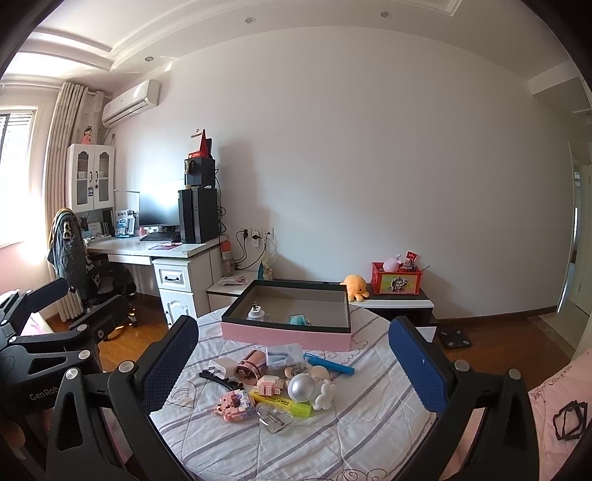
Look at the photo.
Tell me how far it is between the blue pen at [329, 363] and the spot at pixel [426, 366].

34.9 cm

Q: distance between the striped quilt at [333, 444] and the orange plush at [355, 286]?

118.3 cm

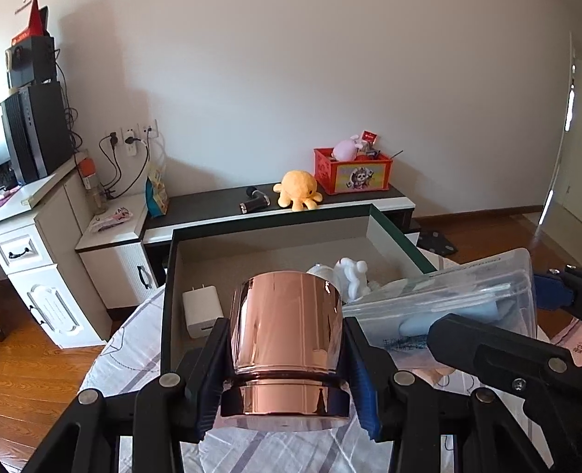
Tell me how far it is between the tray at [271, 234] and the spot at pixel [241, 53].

105.2 cm

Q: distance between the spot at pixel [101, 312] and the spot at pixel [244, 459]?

118.3 cm

